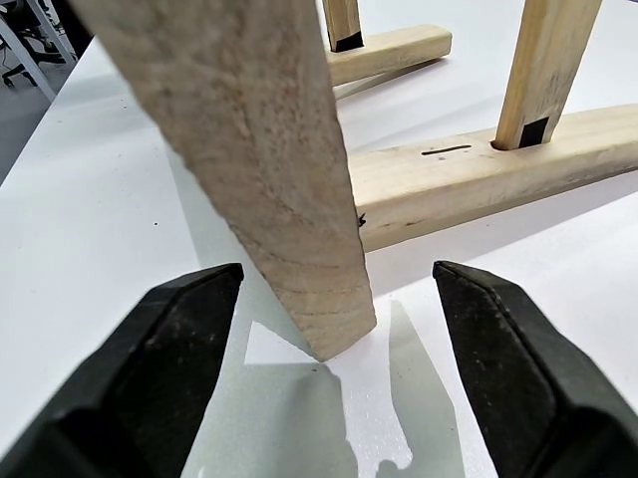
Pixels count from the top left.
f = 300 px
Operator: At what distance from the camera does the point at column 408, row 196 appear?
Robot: About 13 centimetres.
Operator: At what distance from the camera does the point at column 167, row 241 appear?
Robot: About 17 centimetres.
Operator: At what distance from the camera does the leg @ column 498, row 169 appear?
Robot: About 14 centimetres.
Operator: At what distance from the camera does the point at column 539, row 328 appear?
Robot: About 6 centimetres.
